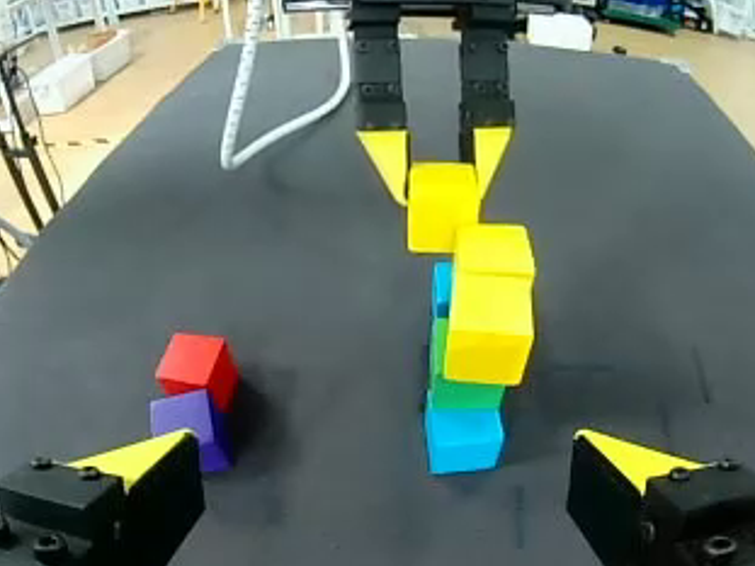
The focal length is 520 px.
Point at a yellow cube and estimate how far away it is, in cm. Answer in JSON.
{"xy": [445, 190], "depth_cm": 22.8}
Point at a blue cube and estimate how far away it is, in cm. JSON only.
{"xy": [462, 436], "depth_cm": 20.9}
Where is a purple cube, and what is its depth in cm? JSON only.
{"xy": [185, 411], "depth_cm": 21.4}
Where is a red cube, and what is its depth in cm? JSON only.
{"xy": [197, 363], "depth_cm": 23.6}
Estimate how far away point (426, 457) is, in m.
0.232
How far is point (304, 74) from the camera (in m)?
0.575
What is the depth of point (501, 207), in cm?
37.7
